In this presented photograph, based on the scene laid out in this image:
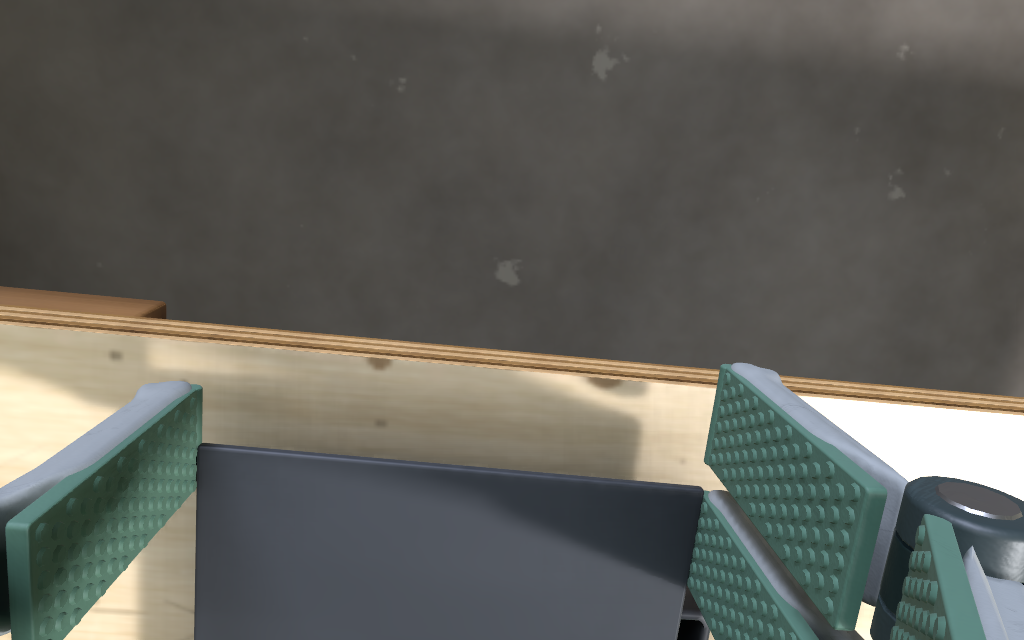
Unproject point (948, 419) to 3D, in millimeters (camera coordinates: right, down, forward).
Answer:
(127, 29, 216)

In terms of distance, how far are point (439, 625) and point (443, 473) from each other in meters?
0.042

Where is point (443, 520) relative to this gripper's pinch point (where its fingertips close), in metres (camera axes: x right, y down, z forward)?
(-0.004, 0.013, 0.013)

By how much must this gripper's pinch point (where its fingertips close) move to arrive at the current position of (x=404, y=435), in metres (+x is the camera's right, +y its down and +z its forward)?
(-0.017, -0.004, 0.039)

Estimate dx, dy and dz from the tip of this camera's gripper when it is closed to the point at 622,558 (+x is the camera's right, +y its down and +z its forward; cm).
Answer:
(4.1, 2.4, 1.7)

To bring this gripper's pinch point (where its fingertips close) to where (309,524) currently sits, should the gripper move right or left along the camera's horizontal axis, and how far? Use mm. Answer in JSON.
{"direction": "left", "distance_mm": 37}

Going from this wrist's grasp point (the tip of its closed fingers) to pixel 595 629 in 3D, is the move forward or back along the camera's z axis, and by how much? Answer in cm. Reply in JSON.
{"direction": "forward", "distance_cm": 2.2}

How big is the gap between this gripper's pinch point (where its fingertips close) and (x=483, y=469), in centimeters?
1.2

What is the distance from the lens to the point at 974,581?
0.303 feet

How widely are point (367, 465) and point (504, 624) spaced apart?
0.183 ft

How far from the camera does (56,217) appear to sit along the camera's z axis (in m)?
0.932

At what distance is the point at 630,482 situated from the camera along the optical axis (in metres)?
0.185

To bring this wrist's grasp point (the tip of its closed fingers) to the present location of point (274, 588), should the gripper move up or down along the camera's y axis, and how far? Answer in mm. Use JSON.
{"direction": "down", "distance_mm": 31}

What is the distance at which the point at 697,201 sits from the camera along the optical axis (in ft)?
3.145

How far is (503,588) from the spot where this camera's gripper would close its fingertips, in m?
0.038

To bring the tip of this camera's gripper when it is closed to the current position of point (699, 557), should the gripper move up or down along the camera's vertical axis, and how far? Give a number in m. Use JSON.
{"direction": "down", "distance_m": 0.022}

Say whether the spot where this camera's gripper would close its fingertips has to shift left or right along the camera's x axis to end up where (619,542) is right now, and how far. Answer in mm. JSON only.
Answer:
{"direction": "right", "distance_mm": 40}

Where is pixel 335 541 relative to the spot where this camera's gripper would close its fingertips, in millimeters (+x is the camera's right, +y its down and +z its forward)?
(-31, 18, 13)

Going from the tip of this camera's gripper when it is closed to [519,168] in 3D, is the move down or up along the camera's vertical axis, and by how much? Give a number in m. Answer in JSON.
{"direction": "up", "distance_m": 0.230}

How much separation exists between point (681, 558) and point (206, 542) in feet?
0.391
